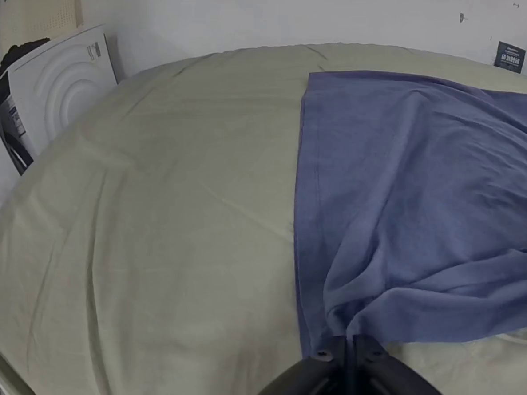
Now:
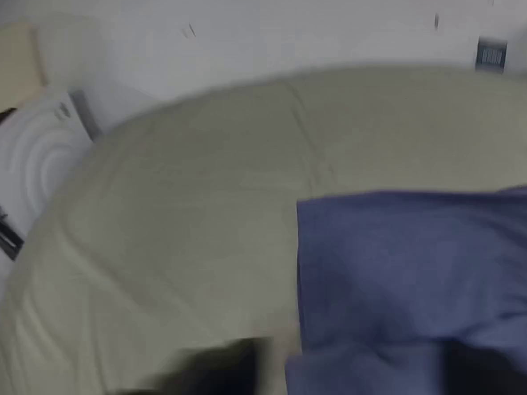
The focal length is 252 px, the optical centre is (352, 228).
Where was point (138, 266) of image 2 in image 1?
[175, 144]
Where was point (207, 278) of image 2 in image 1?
[235, 148]
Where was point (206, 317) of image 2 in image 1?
[228, 167]
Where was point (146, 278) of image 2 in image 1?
[181, 150]
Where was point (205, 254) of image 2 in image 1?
[237, 137]
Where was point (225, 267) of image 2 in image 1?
[252, 143]
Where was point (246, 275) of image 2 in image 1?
[268, 147]
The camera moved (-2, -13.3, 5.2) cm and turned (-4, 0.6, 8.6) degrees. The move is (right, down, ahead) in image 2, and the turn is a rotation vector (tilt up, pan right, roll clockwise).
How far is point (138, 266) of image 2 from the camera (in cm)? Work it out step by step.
Same point in image 1: (175, 144)
Lens distortion: too large to triangulate
Depth by eye: about 20.7 cm
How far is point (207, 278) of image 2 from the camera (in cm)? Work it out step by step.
Same point in image 1: (235, 148)
Lens distortion: too large to triangulate
Depth by eye: about 20.1 cm
